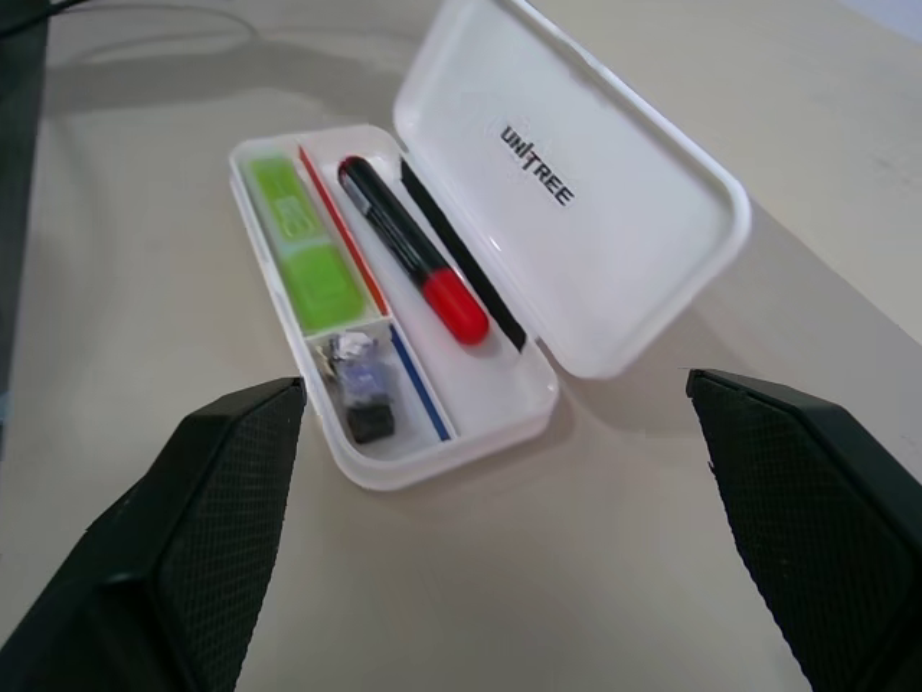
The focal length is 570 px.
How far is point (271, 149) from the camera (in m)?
0.30
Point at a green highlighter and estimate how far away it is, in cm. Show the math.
Position in the image: (324, 294)
Edges: (273, 254), (325, 228)
Size in pixels = sqrt((325 - 273)^2 + (254 - 228)^2) = 58 px
Physical size: about 2.7 cm
Depth = focal length * physical size / size in pixels = 570 * 2.7 / 58 = 26.5 cm
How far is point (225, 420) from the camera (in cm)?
7.4
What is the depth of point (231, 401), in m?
0.08
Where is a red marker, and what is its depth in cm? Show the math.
Position in the image: (442, 289)
Edges: (398, 261), (427, 239)
Size in pixels = sqrt((427 - 398)^2 + (261 - 239)^2) = 36 px
Physical size: about 1.7 cm
Depth = focal length * physical size / size in pixels = 570 * 1.7 / 36 = 26.9 cm
